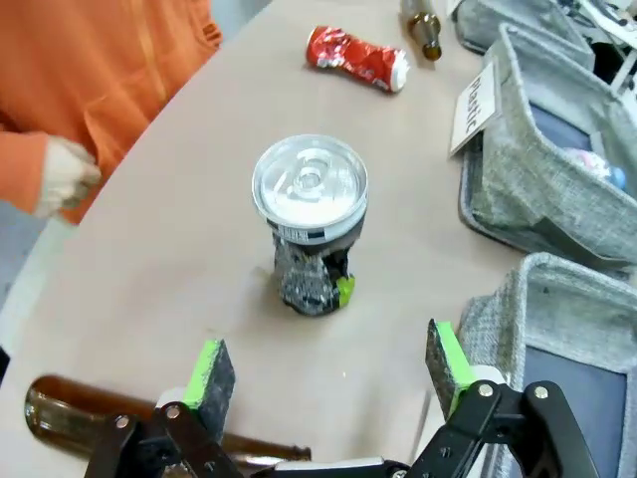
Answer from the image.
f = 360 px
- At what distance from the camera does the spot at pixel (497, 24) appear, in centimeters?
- About 43.1 centimeters from the camera.
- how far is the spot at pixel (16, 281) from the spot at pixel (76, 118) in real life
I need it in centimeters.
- I'd say 132.1 centimeters.
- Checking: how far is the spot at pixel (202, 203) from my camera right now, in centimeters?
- Looks like 31.0 centimeters.
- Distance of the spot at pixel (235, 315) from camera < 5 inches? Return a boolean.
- False
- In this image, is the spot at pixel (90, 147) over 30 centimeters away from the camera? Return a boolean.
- True
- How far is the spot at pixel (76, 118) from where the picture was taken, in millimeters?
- Somewhere near 329 millimeters.
